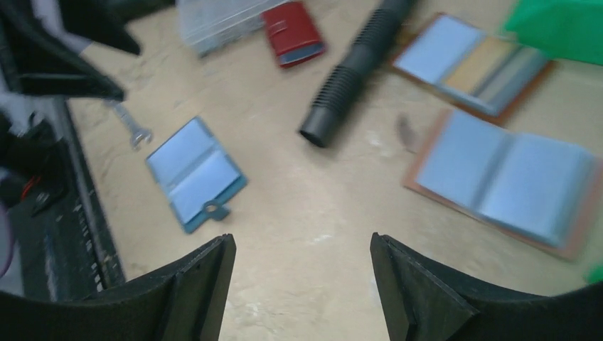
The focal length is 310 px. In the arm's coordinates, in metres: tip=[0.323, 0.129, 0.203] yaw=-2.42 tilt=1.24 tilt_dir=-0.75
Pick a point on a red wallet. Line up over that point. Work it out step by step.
Red wallet: at (291, 32)
Where the gripper would land: (358, 296)
Offset right in the picture ≈ -0.055 m
Offset up in the picture ≈ 0.356 m
Picture right, in the arm's axes = (cos(yaw), sin(yaw)) = (cos(-2.42), sin(-2.42)) = (-0.751, -0.661)
Picture up, in the arm's axes = (-sin(yaw), cos(yaw)) = (0.661, -0.751)
Move = offset right × picture right + offset up × picture up = -0.055 × (-0.751, -0.661) + 0.356 × (0.661, -0.751) = (0.277, -0.231) m
Target = tip + move = (0.323, 0.129) + (0.277, -0.231) = (0.600, -0.102) m
Distance to move = √(0.277² + (-0.231)²) = 0.361 m
Lined up already (within 0.02 m)? 0.361 ≥ 0.02, so no
